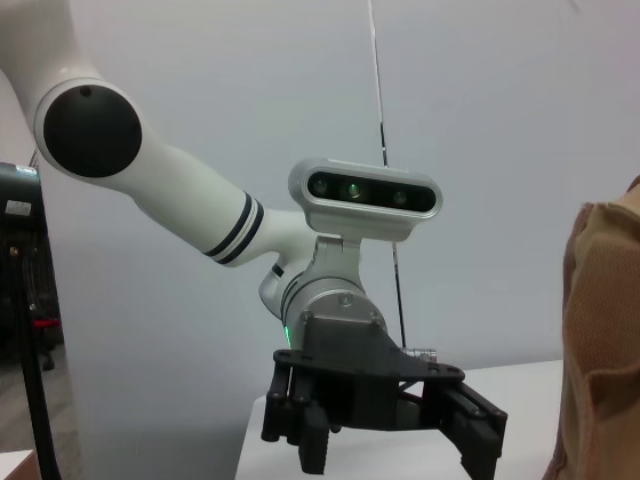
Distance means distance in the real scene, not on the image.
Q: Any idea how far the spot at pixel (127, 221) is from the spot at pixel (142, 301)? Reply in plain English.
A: A straight line from the spot at pixel (127, 221) to the spot at pixel (142, 301) would be 9.9 centimeters long.
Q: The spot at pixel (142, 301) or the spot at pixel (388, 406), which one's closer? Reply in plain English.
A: Between the spot at pixel (388, 406) and the spot at pixel (142, 301), the one that comes first in depth is the spot at pixel (388, 406).
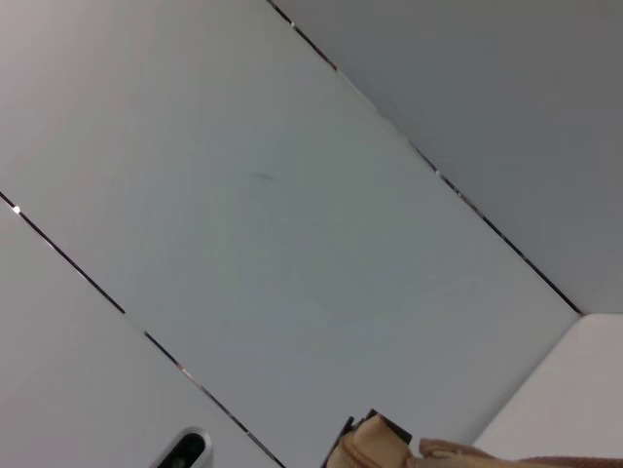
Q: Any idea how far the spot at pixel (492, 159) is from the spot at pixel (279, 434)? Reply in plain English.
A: A straight line from the spot at pixel (492, 159) to the spot at pixel (279, 434) would be 41.1 centimeters long.
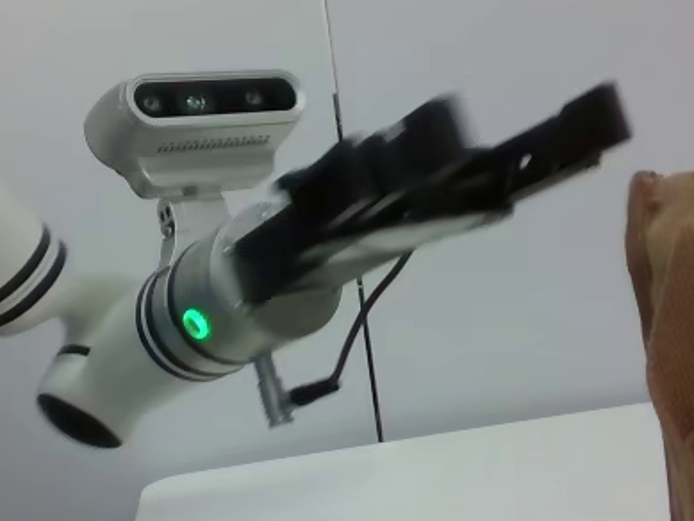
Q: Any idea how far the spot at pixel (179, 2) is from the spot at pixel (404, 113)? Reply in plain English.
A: A straight line from the spot at pixel (179, 2) to the spot at pixel (404, 113) would be 18.7 centimeters long.
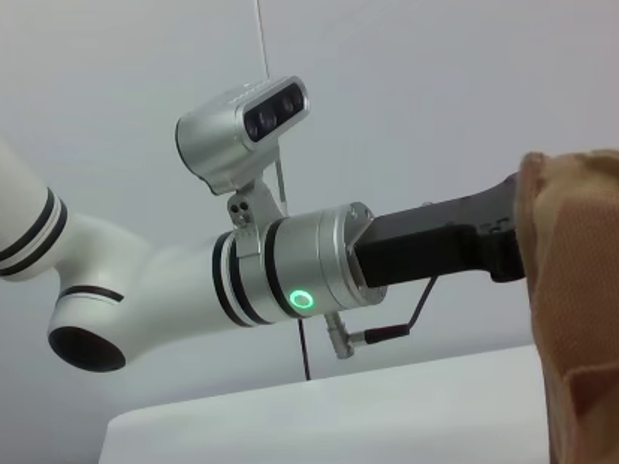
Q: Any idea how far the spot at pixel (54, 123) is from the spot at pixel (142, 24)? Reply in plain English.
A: A straight line from the spot at pixel (54, 123) to the spot at pixel (142, 24) would be 11.8 centimeters long.
